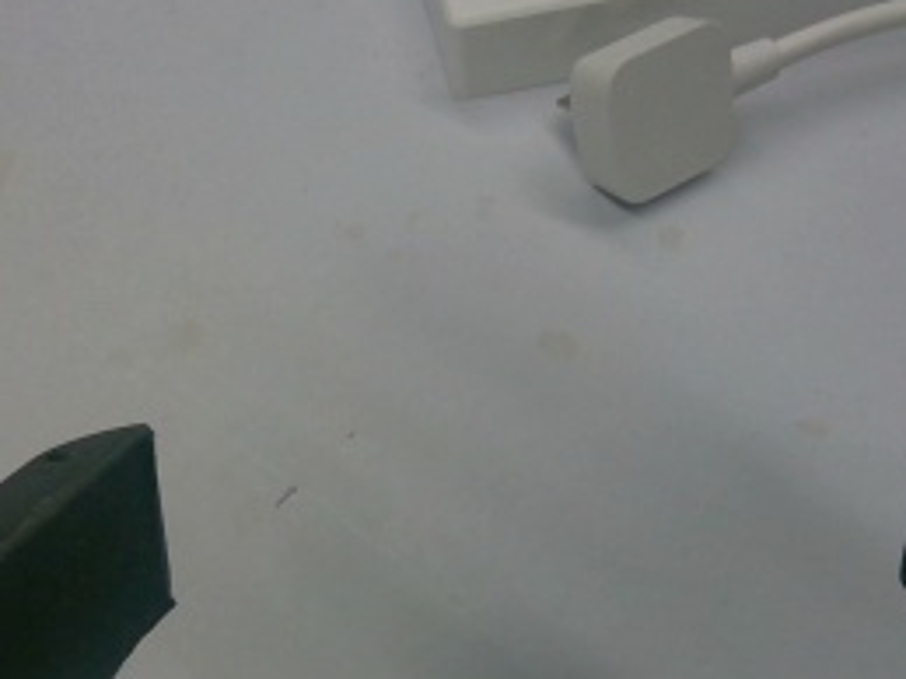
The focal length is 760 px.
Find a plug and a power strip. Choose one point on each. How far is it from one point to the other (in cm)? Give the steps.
Plug: at (648, 103), depth ~ 17.4 cm
Power strip: at (515, 26), depth ~ 20.0 cm
Difference across the image ~ 4.2 cm
Depth difference = 20.0 - 17.4 = 2.6 cm
Straight-line distance = sqrt(difference across the image**2 + depth difference**2) = sqrt(4.2**2 + 2.6**2) = 4.9 cm
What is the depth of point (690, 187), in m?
0.197
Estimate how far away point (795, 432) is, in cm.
16.4
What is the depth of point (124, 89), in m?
0.227
